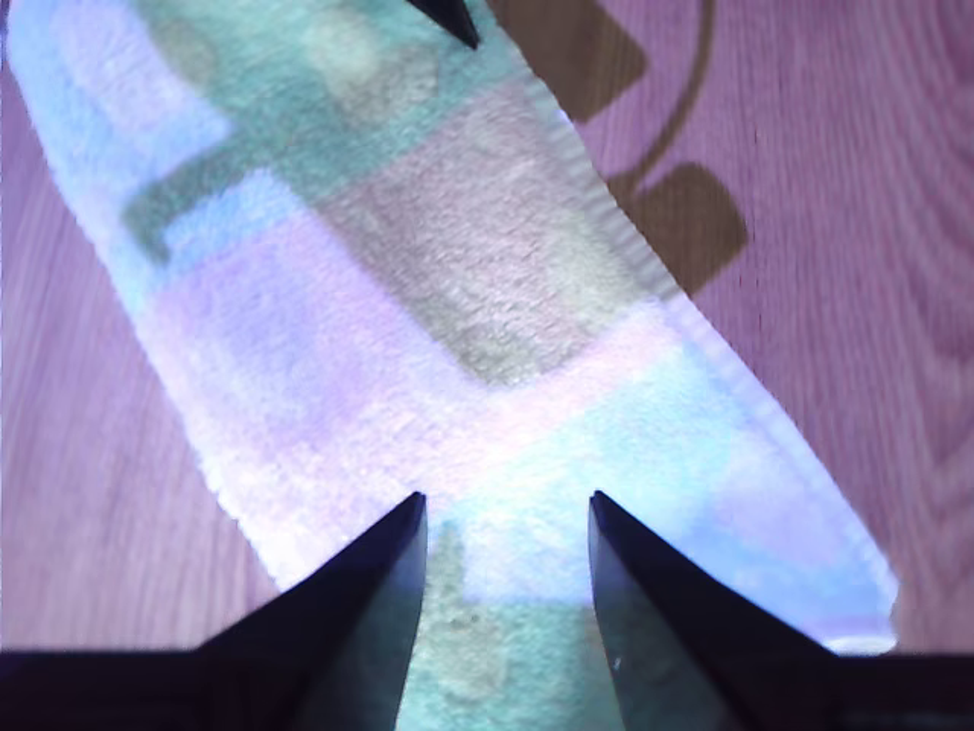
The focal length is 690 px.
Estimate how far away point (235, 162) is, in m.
0.172
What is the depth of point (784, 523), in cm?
17.5
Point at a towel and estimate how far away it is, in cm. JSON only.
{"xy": [457, 305], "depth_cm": 17.0}
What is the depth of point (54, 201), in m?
0.182
